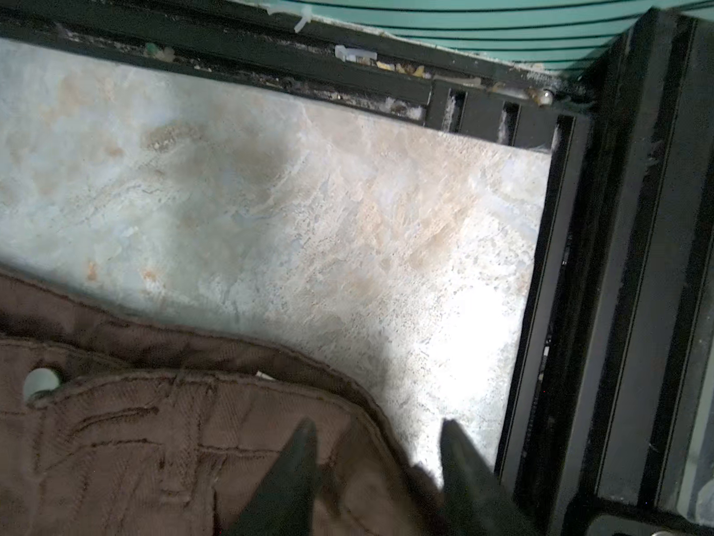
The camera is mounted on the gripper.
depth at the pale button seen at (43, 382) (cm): 13.6
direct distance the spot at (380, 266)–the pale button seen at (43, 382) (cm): 15.0
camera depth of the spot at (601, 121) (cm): 14.7
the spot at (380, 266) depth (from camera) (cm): 14.4
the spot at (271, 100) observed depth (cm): 14.6
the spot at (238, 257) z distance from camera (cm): 14.9
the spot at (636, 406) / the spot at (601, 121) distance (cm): 13.2
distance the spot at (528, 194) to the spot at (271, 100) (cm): 13.0
